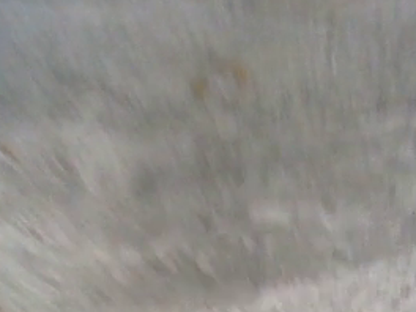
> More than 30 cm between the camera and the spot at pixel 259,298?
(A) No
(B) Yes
A
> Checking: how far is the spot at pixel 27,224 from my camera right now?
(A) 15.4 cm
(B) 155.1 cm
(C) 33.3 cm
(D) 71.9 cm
A
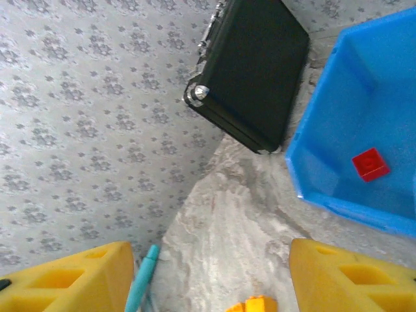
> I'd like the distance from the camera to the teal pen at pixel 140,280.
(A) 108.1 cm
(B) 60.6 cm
B
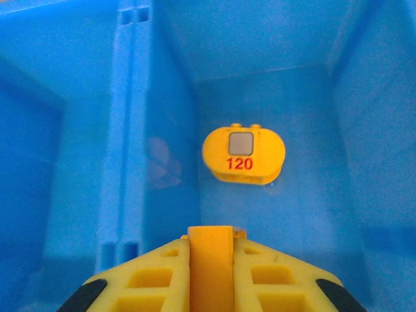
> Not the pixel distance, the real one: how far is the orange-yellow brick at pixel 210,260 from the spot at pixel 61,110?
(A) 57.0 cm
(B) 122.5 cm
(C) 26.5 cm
C
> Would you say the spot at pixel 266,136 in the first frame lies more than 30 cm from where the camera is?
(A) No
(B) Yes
A
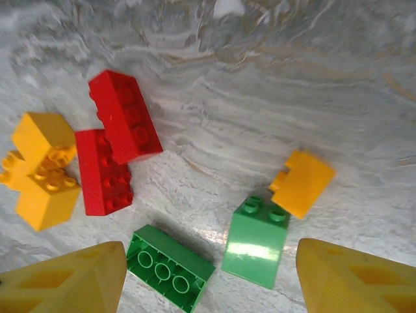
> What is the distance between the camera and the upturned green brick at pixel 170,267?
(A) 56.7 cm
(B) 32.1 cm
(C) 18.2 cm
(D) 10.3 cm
C
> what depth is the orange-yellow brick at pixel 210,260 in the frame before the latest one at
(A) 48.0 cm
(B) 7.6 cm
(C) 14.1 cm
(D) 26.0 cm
B
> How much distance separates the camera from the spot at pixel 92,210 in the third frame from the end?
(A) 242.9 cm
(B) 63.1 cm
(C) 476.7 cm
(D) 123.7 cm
B
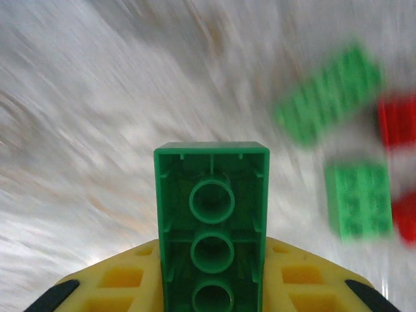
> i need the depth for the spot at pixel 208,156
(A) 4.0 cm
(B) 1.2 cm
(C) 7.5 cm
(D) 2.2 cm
C
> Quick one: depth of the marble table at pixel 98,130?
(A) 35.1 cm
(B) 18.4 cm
B
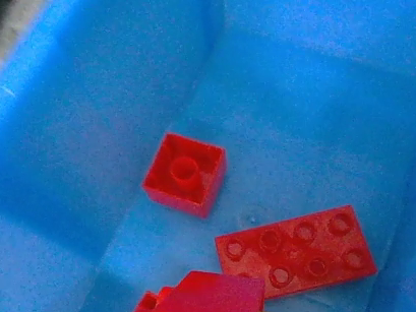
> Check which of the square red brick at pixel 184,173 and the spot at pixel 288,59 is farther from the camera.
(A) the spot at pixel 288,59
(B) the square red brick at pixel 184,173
A
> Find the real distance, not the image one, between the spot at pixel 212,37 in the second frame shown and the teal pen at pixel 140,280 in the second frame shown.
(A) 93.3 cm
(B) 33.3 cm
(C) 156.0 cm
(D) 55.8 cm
D
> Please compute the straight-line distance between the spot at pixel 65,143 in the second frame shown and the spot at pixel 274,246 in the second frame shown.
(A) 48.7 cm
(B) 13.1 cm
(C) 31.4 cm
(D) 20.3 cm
A
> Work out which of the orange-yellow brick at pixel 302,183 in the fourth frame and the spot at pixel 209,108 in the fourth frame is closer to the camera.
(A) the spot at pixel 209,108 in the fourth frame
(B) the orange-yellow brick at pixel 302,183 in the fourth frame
B
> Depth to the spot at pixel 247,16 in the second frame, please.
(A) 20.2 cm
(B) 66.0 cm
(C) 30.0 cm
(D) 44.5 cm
D
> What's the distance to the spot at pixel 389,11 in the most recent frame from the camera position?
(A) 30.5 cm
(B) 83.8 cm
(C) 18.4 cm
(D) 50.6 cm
C
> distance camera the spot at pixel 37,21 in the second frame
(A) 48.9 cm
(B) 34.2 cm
A
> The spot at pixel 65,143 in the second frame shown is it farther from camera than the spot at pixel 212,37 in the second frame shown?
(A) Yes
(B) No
A
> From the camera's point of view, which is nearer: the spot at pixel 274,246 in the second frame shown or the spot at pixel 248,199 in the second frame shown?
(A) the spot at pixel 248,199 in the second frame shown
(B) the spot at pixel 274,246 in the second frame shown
B
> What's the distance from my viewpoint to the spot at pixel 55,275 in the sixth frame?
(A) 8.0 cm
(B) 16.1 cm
B
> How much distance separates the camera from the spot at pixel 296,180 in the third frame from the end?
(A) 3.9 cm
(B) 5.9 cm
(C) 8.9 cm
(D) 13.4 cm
D
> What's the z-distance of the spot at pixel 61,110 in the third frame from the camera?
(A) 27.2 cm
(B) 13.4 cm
A
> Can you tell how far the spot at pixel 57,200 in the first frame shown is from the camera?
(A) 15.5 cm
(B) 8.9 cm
A
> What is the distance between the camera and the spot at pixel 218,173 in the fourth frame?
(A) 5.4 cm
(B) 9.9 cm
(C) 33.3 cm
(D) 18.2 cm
D
